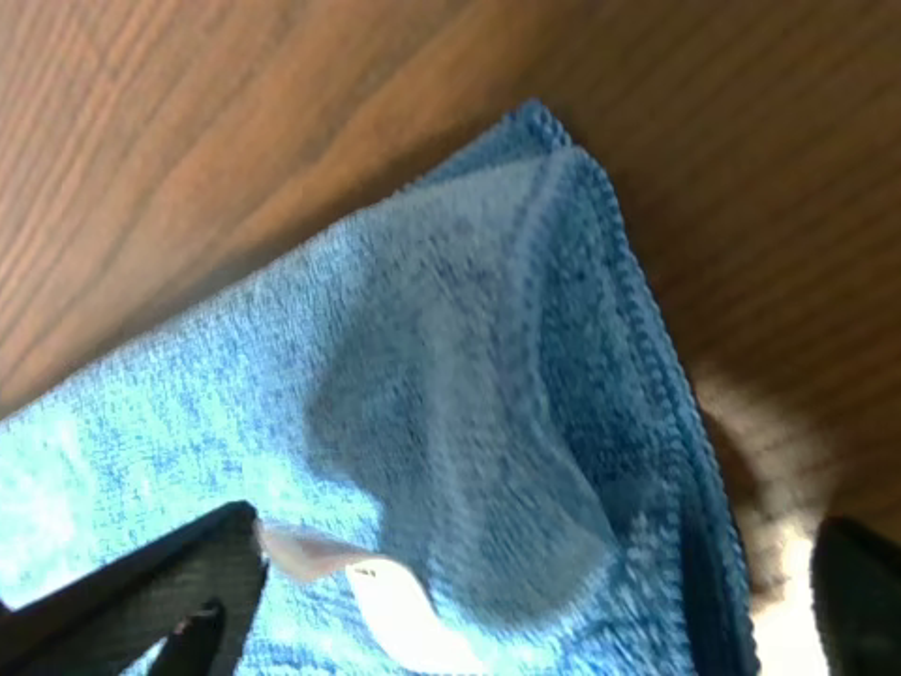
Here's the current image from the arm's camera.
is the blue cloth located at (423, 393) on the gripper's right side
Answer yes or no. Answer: no
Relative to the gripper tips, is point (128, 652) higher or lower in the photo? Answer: lower
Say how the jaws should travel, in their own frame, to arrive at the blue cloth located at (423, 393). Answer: left: 0.019 m, then up: 0.020 m, then forward: 0.016 m
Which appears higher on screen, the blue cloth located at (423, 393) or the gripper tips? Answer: the blue cloth located at (423, 393)
